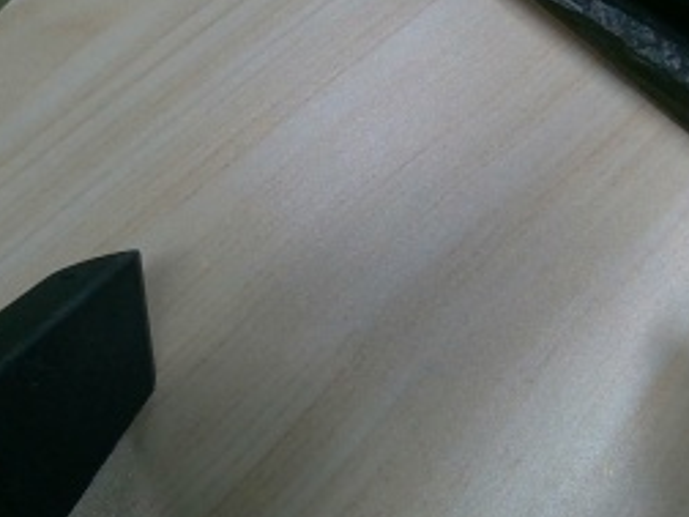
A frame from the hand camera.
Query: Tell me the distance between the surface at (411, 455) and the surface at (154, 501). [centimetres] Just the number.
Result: 3.9
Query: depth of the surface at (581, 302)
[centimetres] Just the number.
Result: 10.1
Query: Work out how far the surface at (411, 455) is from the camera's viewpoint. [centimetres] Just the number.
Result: 9.3
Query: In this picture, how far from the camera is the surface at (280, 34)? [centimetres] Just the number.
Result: 13.0
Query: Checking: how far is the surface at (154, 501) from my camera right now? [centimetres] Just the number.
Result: 9.2
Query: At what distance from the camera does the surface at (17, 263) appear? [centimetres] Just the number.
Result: 11.0
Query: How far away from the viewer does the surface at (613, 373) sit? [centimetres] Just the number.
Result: 9.5
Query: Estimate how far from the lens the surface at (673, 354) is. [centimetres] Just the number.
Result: 9.6
